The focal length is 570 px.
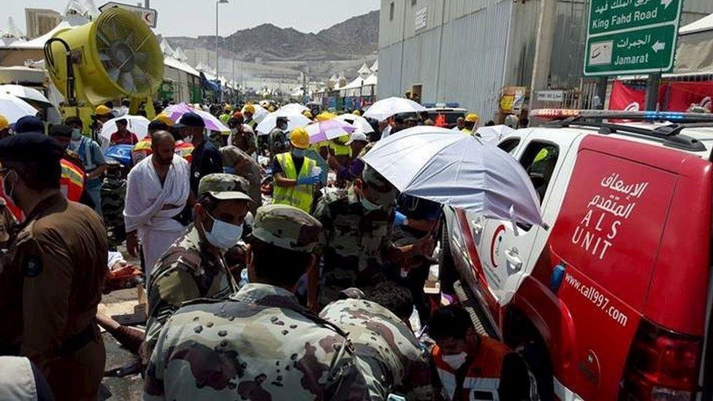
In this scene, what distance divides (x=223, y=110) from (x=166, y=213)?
60.6 feet

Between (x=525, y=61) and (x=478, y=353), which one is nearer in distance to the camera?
(x=478, y=353)

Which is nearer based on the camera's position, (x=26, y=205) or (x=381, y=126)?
(x=26, y=205)

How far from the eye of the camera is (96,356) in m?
2.47

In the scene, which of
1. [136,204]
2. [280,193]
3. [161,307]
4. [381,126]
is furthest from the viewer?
[381,126]

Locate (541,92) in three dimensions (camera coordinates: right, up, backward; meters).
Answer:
(3.59, 2.10, -11.05)

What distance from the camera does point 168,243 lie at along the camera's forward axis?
4.27 meters

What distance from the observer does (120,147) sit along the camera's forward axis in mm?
7973

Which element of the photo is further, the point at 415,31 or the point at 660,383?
the point at 415,31

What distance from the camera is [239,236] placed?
249 centimetres

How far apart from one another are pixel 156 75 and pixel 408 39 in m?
18.6

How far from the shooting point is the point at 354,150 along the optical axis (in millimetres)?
7121

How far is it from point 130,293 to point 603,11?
5.80 meters

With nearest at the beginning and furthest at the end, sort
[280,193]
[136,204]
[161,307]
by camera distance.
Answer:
[161,307], [136,204], [280,193]

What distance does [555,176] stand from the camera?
3275 mm

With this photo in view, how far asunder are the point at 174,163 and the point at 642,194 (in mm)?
3176

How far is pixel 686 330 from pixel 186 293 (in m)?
1.84

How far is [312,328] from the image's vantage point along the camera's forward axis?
5.05ft

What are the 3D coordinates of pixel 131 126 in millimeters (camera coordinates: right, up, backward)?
(-3347, 1096, -8461)

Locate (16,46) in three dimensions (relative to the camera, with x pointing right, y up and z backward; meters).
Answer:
(-11.32, 5.13, -18.97)

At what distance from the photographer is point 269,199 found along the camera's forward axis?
30.5 feet

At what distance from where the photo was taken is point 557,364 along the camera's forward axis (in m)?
2.74

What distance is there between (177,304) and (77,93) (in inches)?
318
